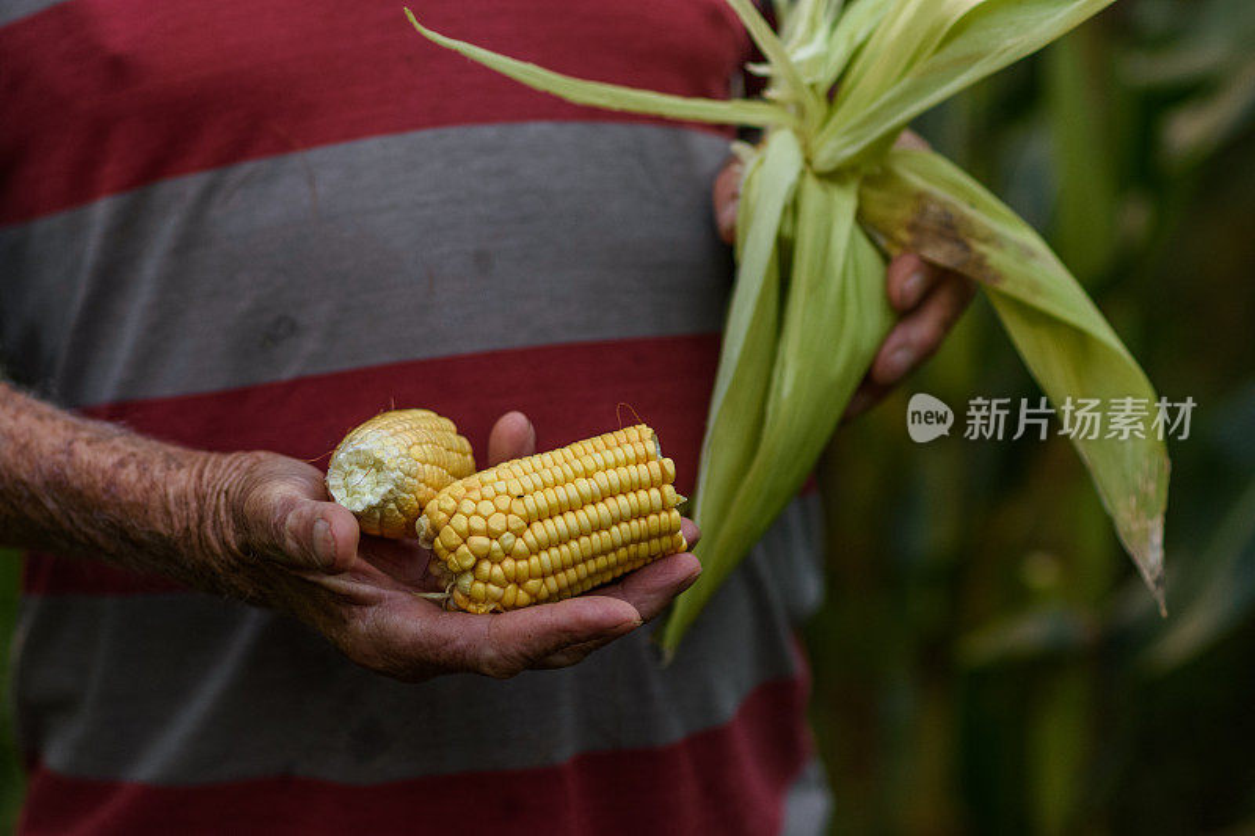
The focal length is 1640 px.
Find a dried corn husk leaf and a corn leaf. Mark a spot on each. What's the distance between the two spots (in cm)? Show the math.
Dried corn husk leaf: at (1034, 328), depth ≈ 76.9 cm
Corn leaf: at (803, 374), depth ≈ 73.3 cm
Offset across the image ≈ 11.4 cm
Depth offset = 76.9 - 73.3 = 3.6 cm
Straight-line distance = √(offset across the image² + depth offset²) = √(11.4² + 3.6²) = 12.0 cm
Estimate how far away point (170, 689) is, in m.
0.750
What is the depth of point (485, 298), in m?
0.720
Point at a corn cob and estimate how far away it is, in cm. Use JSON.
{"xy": [556, 523], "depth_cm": 62.3}
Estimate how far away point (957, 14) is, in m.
0.718
